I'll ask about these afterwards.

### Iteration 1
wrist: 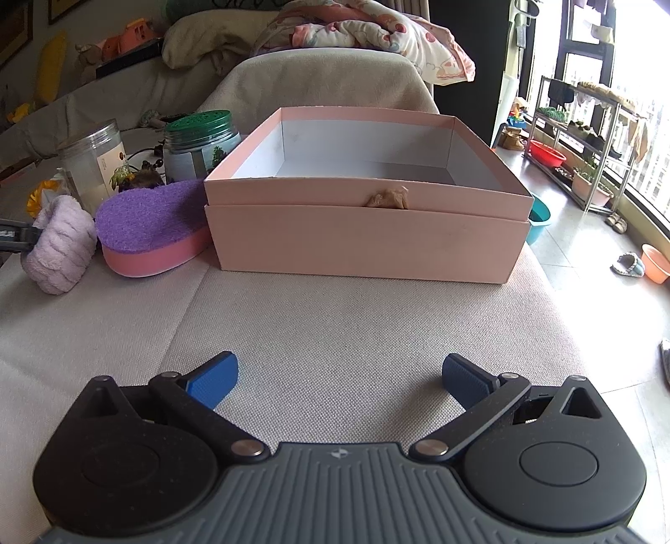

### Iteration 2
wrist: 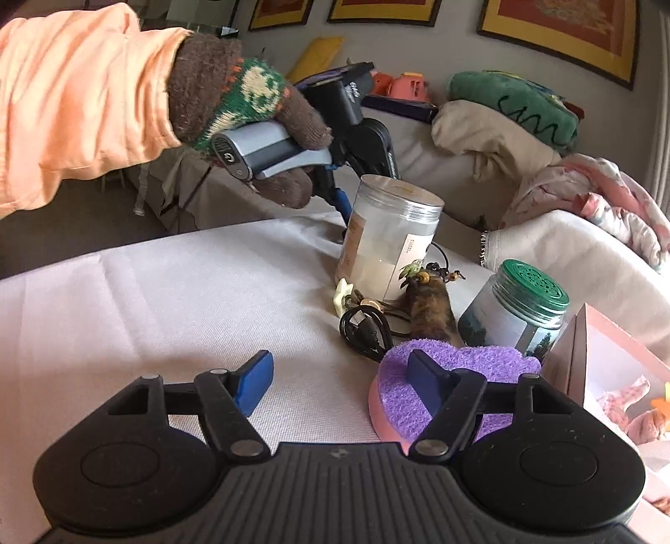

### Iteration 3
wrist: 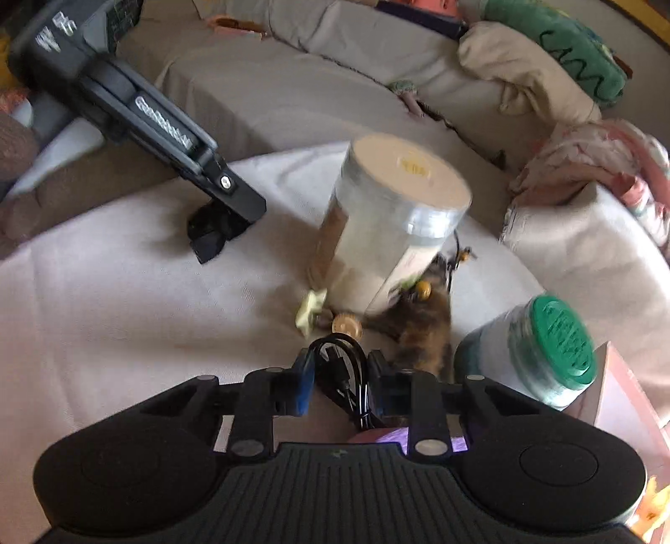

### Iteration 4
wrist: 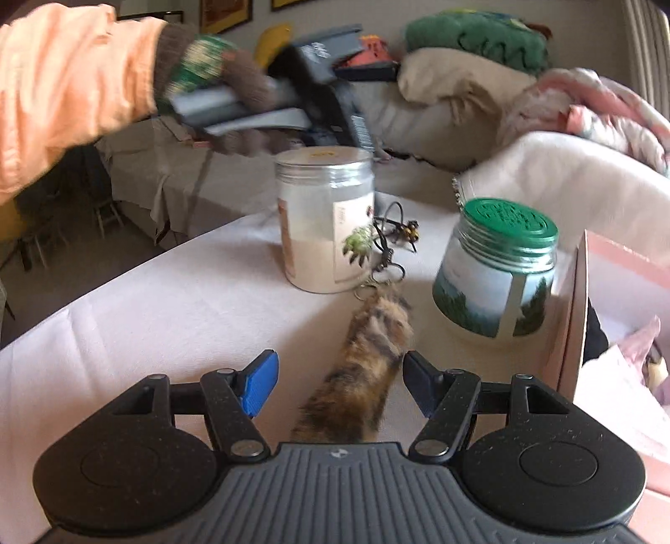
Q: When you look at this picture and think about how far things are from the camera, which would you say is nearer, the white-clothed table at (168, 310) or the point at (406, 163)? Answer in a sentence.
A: For the white-clothed table at (168, 310) versus the point at (406, 163), closer to the camera is the white-clothed table at (168, 310).
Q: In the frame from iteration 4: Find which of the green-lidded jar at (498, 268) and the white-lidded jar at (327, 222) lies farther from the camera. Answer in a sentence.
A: Checking the green-lidded jar at (498, 268) against the white-lidded jar at (327, 222), the farther from the camera turns out to be the white-lidded jar.
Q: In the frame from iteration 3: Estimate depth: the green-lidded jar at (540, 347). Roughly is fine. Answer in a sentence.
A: Measured from the camera, the green-lidded jar at (540, 347) is 14cm away.
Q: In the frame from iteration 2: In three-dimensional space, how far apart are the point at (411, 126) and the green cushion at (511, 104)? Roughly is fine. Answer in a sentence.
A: The green cushion at (511, 104) lies at a distance from the point at (411, 126) of about 39cm.
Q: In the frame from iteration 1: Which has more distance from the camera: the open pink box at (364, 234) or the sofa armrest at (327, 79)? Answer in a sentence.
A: When the sofa armrest at (327, 79) and the open pink box at (364, 234) are compared by camera distance, the farther is the sofa armrest.
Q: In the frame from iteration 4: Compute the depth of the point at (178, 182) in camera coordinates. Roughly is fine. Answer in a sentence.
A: The distance from the camera to the point at (178, 182) is 88cm.
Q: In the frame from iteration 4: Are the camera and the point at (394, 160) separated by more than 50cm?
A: Yes.
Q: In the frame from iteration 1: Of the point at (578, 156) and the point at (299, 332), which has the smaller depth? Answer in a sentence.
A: Between the point at (578, 156) and the point at (299, 332), the one that comes first in depth is the point at (299, 332).
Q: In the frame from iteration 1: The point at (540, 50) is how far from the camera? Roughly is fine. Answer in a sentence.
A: From where the picture was taken, the point at (540, 50) is about 199cm away.
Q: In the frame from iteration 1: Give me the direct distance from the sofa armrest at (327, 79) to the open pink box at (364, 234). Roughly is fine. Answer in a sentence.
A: The estimated distance from the open pink box at (364, 234) to the sofa armrest at (327, 79) is 29cm.
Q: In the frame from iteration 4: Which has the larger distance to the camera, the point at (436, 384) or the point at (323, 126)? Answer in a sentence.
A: Of the point at (436, 384) and the point at (323, 126), the one farther from the camera is the point at (323, 126).
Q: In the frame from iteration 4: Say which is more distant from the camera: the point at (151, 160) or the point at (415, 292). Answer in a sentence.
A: As for the point at (151, 160) and the point at (415, 292), the farther away is the point at (151, 160).
